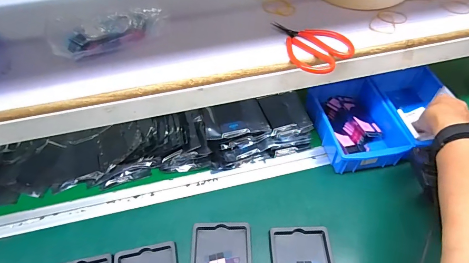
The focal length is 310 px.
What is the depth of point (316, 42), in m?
0.430
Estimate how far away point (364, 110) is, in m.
0.575
